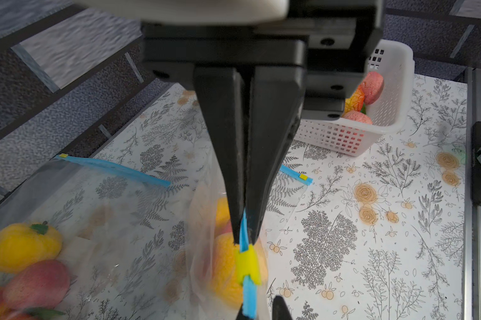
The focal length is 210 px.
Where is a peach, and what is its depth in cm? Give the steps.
Position in the image: (38, 287)
Edge pixels: (35, 263), (37, 306)
Span in pixels = sqrt((37 - 35)**2 + (306 - 263)**2) = 43 px
Real span ~ 5.5 cm
Depth = focal length * real span / span in pixels = 210 * 5.5 / 43 = 26.9 cm
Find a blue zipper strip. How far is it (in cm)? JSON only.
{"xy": [112, 168], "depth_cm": 42.7}
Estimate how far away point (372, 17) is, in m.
0.076
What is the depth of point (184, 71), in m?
0.091
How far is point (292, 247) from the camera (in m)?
0.340
